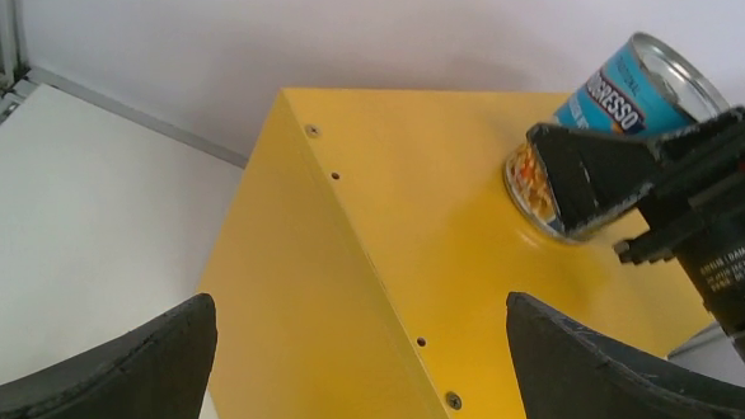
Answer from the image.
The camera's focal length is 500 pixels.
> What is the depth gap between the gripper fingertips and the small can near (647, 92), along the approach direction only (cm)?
14.8cm
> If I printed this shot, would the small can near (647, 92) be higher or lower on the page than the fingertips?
higher
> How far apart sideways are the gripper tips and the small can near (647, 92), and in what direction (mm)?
152mm right
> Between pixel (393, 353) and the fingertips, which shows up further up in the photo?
the fingertips
